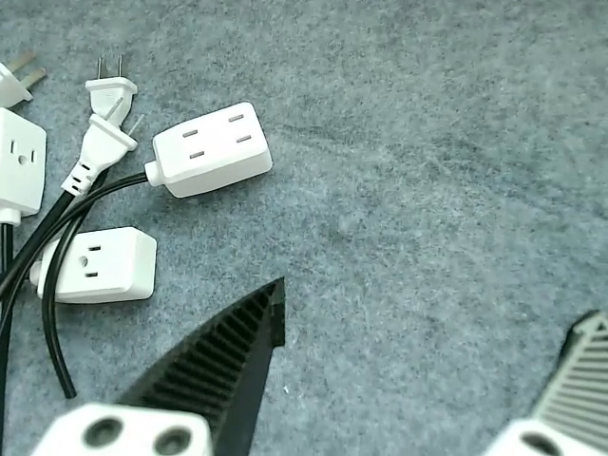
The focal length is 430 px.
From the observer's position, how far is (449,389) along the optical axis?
0.17 metres

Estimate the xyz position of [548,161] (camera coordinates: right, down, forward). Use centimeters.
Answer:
(10.3, -2.8, 18.2)

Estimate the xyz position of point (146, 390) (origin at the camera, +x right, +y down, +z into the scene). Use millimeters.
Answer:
(-30, 32, 83)

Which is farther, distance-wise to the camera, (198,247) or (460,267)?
(198,247)

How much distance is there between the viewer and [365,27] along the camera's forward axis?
0.21m

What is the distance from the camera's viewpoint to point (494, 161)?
18.6cm

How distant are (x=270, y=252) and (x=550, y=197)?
120mm

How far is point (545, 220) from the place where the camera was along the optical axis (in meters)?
0.18

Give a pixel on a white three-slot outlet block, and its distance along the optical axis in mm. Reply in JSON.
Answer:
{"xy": [210, 150], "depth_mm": 186}

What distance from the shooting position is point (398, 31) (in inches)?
8.29

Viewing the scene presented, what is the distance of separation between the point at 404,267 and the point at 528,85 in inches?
3.91

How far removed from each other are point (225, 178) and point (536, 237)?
0.436 ft

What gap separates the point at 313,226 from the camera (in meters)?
0.19

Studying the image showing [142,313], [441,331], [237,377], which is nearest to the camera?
[237,377]

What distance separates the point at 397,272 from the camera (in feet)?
0.59

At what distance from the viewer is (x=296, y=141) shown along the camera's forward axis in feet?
0.67

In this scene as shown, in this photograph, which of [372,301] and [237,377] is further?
[372,301]

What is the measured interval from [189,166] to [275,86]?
0.06m
